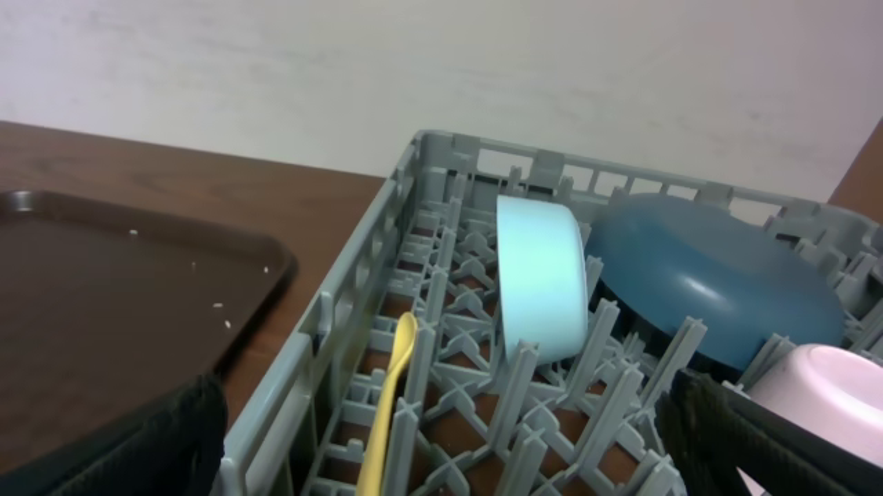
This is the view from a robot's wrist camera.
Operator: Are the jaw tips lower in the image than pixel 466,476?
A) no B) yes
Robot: A
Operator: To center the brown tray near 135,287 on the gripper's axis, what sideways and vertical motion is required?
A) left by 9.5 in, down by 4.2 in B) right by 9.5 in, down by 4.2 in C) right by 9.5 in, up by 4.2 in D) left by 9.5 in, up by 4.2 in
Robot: A
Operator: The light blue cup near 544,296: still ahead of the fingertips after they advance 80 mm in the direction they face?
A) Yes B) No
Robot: A
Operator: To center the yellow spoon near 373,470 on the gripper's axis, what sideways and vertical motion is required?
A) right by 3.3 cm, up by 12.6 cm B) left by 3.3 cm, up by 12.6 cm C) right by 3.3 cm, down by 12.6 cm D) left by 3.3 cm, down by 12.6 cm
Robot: D
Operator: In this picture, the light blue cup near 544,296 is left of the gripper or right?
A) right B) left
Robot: A
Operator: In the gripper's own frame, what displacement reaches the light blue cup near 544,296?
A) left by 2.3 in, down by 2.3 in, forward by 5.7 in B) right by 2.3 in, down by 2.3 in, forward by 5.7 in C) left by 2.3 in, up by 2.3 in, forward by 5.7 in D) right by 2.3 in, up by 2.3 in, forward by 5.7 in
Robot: B
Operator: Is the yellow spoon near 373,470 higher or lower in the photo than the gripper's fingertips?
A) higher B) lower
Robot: B
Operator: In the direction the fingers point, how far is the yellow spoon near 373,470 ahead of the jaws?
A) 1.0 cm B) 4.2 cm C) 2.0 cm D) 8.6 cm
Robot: D
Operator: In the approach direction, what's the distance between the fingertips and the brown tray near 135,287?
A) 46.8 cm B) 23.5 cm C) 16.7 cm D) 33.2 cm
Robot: B
